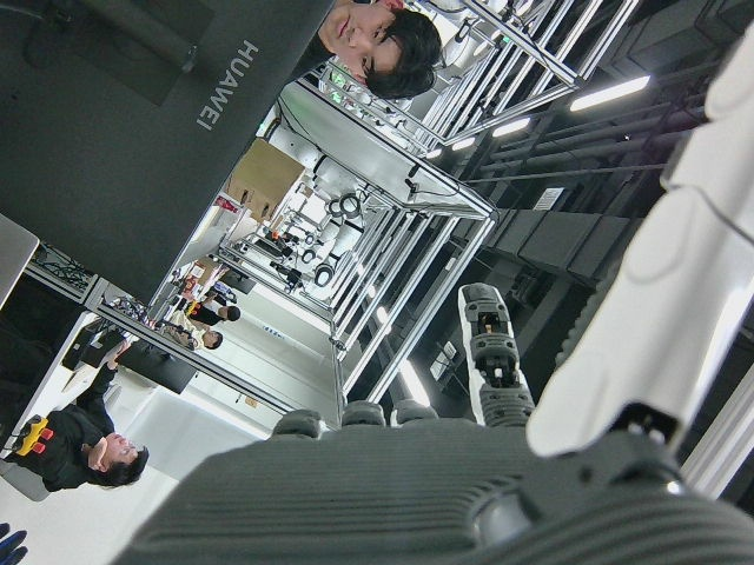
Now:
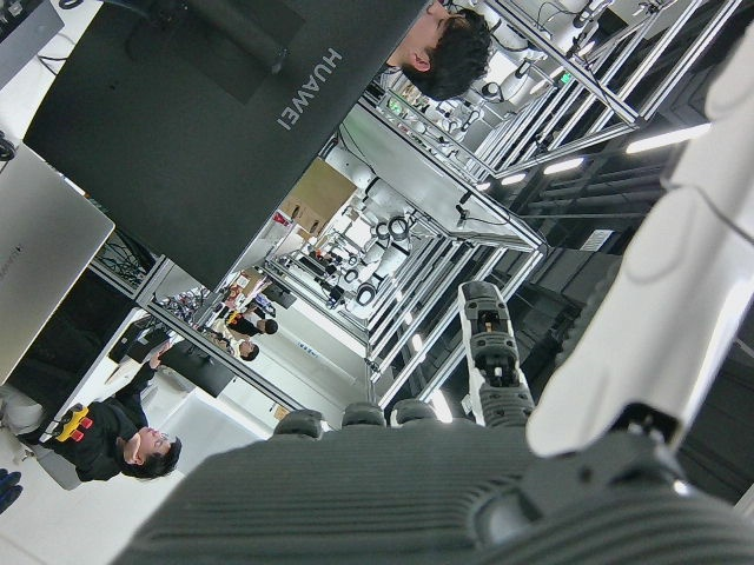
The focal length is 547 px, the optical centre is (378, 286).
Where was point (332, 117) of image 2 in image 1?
[255, 112]
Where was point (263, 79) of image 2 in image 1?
[176, 78]
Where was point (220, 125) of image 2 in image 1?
[136, 130]
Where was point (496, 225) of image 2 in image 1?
[447, 196]
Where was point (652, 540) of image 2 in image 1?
on the gripper
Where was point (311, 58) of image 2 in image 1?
[226, 52]
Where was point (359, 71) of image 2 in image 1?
[277, 64]
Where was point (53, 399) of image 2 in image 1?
[8, 414]
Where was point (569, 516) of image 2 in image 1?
on the gripper
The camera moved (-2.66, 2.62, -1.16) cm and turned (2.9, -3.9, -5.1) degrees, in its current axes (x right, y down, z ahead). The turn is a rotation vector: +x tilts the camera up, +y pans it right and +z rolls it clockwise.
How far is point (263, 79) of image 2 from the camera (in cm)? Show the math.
Match in image 1: (176, 78)
Lens distortion: small
Corrected for the turn = (176, 78) rotated by (-2.9, 3.9, 5.1) degrees = (238, 98)
Disparity in x = 238 - 263 = -25 px
Pixels from centre = 238 - 378 = -140 px
Depth = (focal length × move right - pixels from centre × move ahead) / disparity = (547 × (-2.66) - (-140) × (-1.16)) / (-25) = (-1455.02 - 162.4) / (-25) = -1617.42 / (-25) = 64.7 cm
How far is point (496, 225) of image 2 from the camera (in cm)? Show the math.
Match in image 1: (447, 196)
Lens distortion: small
Corrected for the turn = (447, 196) rotated by (-2.9, 3.9, 5.1) degrees = (491, 231)
Disparity in y = 231 - 225 = 6 px, too small to triangulate
Estimated depth ≈ 229.2 cm
